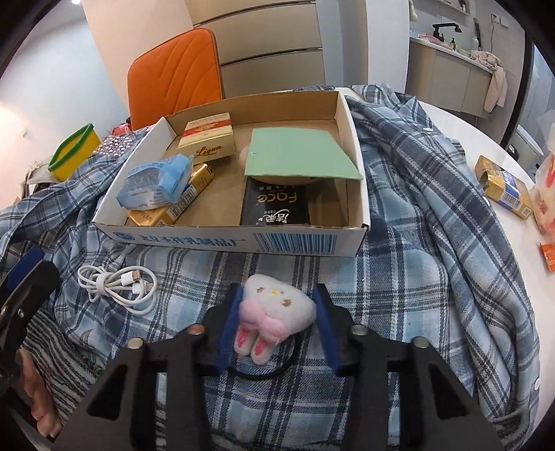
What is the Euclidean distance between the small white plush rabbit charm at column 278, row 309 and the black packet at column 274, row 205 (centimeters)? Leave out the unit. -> 7.1
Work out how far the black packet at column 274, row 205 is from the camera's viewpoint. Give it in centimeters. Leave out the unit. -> 14.5
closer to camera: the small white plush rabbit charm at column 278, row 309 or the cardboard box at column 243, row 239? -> small white plush rabbit charm
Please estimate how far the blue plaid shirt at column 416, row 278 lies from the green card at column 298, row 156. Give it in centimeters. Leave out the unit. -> 11.2
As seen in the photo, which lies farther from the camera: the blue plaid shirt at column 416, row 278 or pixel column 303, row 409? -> blue plaid shirt at column 416, row 278
